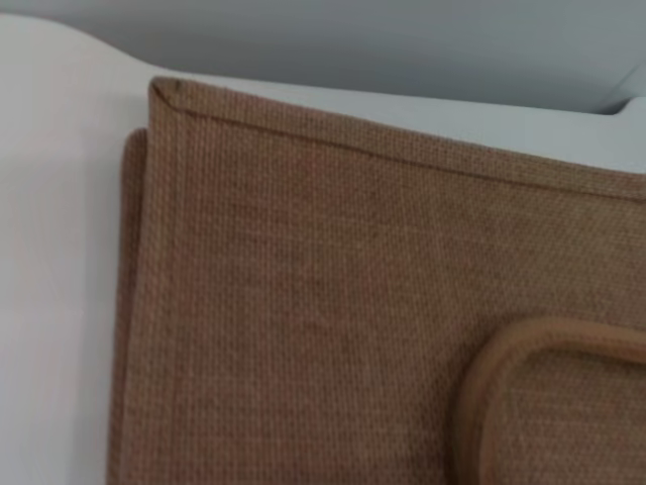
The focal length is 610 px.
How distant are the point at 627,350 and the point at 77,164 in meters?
0.26

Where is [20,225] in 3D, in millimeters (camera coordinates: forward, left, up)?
(245, 116, 8)

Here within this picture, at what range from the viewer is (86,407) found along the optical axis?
0.734ft

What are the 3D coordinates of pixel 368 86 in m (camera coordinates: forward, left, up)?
(0.361, -0.031, 0.093)

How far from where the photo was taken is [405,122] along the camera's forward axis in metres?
0.32

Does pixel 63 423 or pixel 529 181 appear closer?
pixel 63 423

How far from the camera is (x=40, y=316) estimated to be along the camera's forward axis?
0.762 ft

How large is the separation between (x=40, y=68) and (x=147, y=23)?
0.06m

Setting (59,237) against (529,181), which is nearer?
(59,237)

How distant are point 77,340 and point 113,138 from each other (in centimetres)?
9.2

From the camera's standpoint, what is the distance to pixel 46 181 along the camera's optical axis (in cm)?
25.6

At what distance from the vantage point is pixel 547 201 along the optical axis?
1.042ft

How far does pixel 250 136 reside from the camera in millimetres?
273

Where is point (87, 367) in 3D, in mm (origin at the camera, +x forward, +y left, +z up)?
(229, 85, -45)

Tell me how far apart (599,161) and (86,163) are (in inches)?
10.83

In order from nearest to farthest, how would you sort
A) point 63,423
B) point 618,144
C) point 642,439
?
point 63,423 < point 642,439 < point 618,144

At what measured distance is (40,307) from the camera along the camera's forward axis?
0.23 m

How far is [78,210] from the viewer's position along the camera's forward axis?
25.4 centimetres

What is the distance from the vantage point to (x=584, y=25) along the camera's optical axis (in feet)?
1.14

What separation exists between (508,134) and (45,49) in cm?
23.8

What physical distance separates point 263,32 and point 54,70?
10.5 cm

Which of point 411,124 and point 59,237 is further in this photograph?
point 411,124

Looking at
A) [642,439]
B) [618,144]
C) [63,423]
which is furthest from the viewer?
[618,144]
